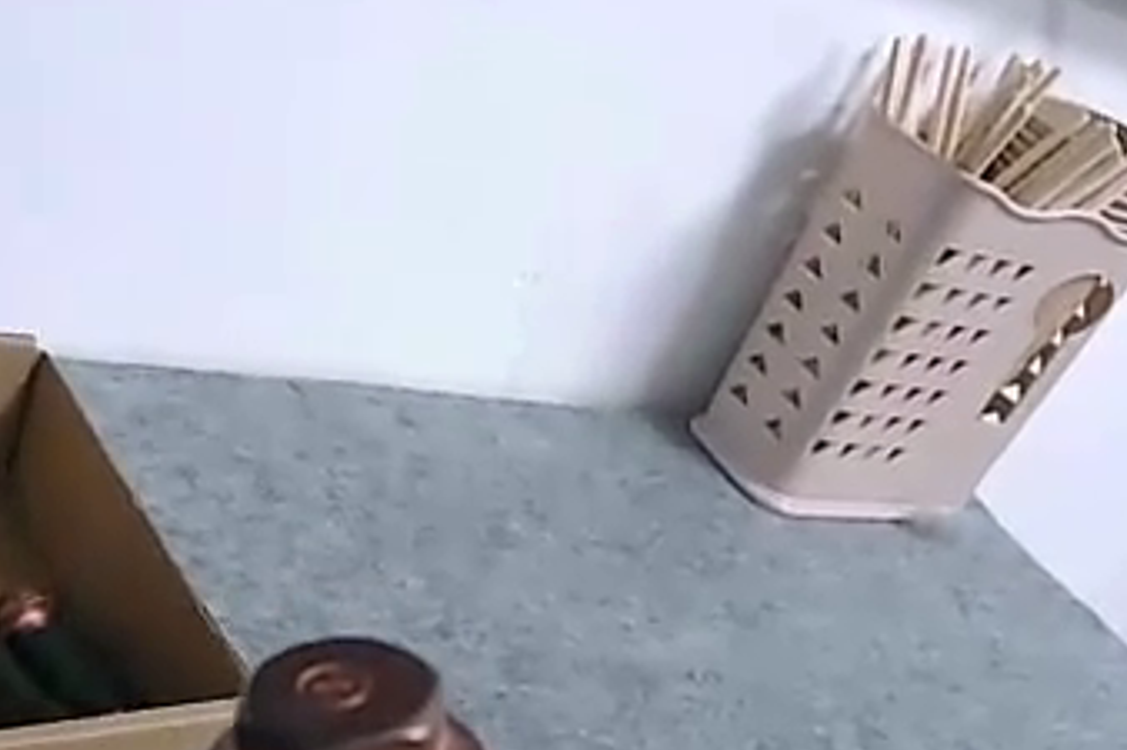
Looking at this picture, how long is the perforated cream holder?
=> 0.193m
